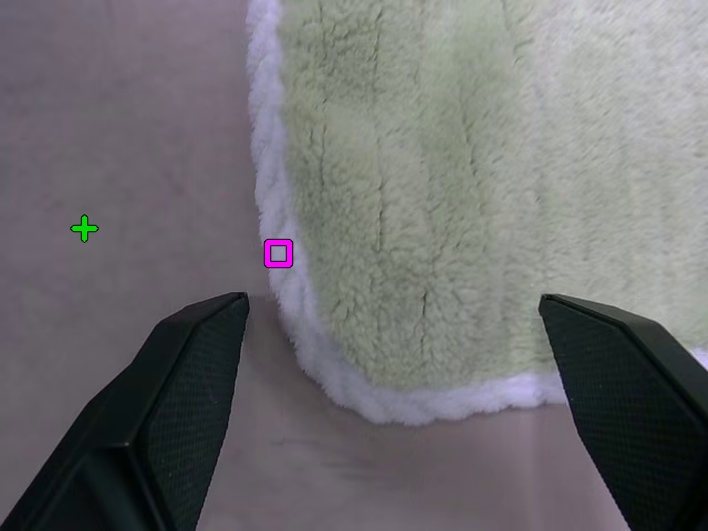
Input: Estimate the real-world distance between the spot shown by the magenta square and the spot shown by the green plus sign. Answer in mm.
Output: ~44 millimetres
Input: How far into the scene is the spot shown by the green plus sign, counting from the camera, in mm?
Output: ~97 millimetres
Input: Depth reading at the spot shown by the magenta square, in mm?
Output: ~95 millimetres
